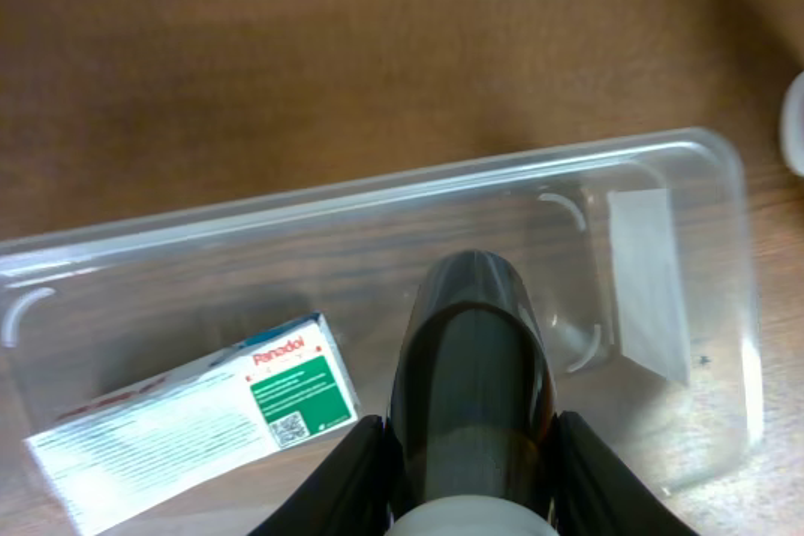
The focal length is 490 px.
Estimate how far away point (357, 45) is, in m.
0.24
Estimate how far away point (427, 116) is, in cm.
24.8
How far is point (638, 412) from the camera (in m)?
0.29
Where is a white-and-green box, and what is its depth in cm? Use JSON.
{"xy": [192, 424], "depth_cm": 20.5}
